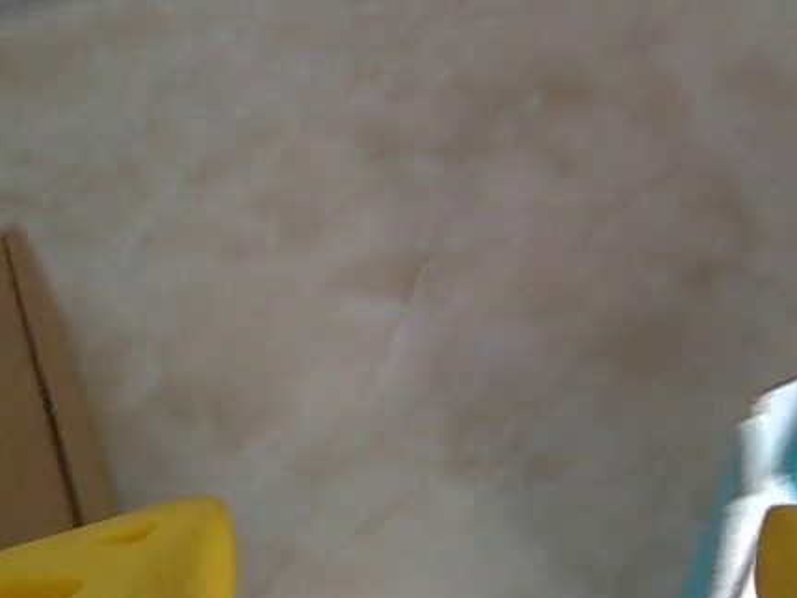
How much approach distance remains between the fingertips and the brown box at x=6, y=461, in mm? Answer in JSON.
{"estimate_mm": 81}
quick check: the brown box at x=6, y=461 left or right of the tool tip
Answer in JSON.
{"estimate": "left"}
